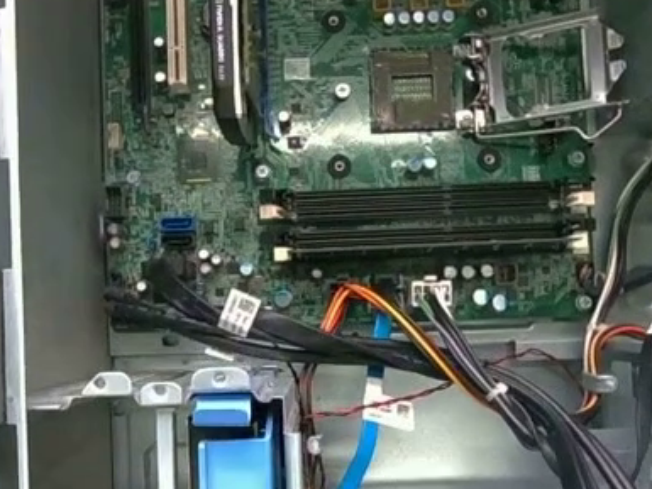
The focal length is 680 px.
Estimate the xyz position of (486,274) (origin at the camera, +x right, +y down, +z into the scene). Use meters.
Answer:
(0.077, 0.015, 0.330)

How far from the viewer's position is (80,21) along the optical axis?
0.32 m

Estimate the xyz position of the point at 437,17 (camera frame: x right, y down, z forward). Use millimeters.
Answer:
(55, -112, 348)

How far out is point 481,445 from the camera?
348mm

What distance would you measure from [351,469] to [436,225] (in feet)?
0.41

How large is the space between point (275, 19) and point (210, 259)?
0.13 m

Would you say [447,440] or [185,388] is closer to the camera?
[185,388]

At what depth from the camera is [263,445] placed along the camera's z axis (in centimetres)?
19.3

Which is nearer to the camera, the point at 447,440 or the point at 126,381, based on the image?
the point at 126,381

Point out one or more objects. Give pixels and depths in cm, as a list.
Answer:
- green motherboard [392, 97]: 34.9 cm

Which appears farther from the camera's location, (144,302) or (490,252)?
(490,252)

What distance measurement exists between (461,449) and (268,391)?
176 mm

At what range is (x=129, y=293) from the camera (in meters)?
0.31

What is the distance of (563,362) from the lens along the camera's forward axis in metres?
0.34

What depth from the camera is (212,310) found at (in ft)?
0.89

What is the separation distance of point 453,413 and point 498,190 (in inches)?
4.59

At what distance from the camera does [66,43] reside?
0.29m

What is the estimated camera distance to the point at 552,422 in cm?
26.8
